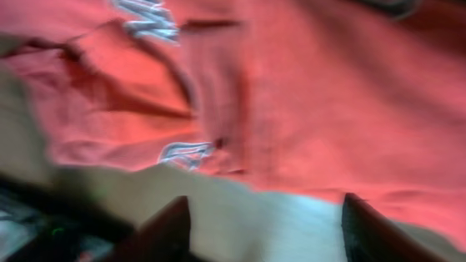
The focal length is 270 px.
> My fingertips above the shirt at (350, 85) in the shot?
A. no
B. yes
A.
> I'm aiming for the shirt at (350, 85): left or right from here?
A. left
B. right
B.
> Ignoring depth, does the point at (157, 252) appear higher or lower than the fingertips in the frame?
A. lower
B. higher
A.
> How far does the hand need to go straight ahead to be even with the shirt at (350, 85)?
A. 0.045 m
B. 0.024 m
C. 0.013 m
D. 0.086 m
D.
